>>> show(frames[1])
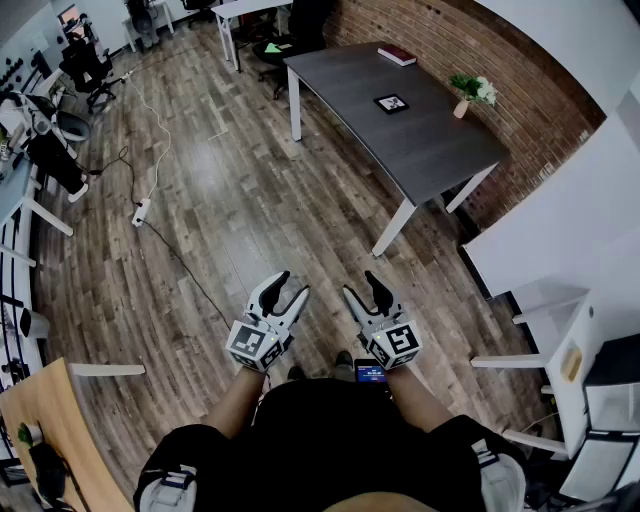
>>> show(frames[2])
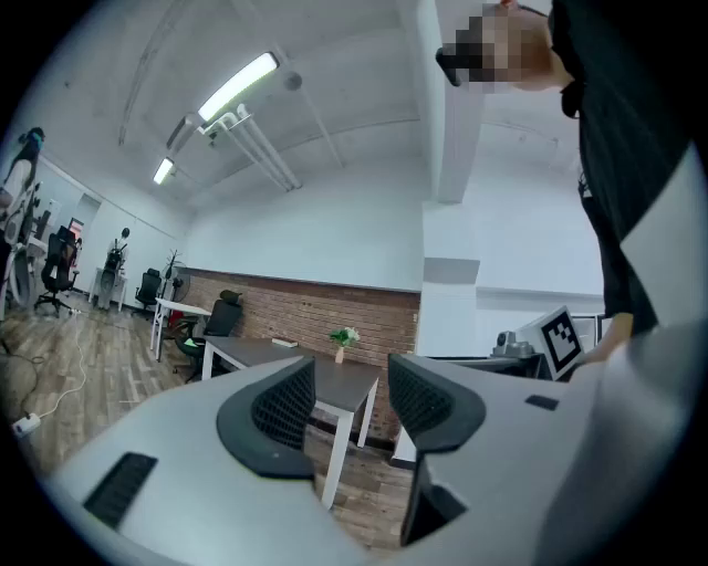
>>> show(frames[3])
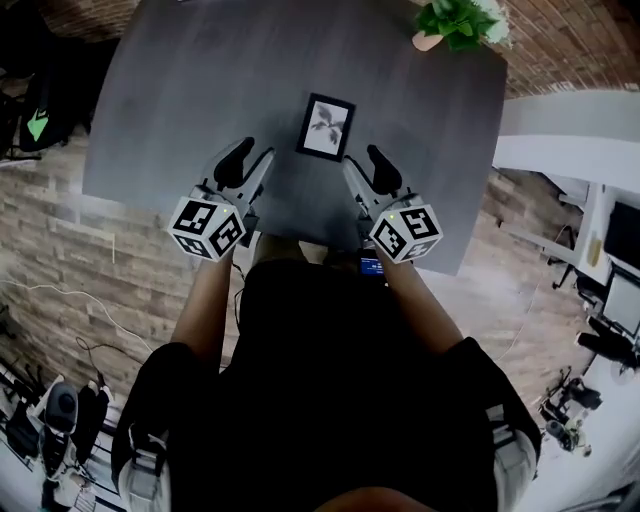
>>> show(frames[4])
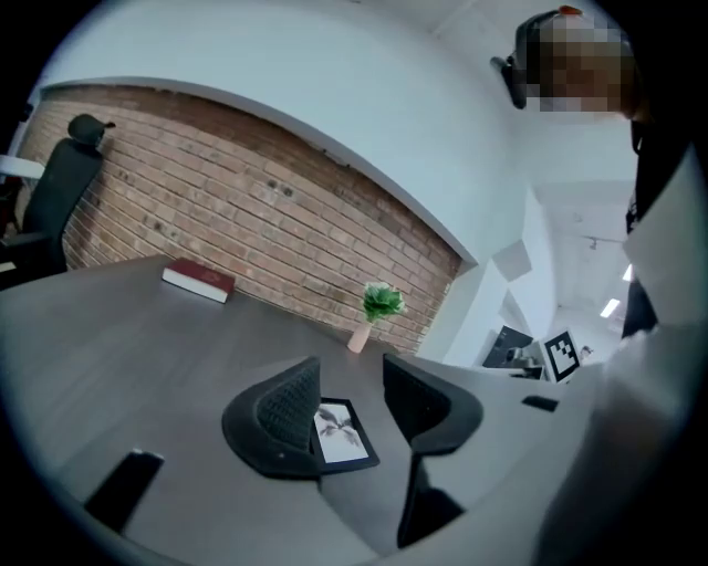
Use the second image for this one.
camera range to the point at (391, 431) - 110 centimeters
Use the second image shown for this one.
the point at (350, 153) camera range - 186 centimeters
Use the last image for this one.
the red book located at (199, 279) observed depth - 41 centimeters
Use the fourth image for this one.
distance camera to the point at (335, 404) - 30 centimeters
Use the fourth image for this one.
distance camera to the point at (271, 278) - 64 centimeters
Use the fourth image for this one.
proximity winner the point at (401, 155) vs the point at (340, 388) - The point at (340, 388)
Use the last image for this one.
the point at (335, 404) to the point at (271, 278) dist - 52 centimeters
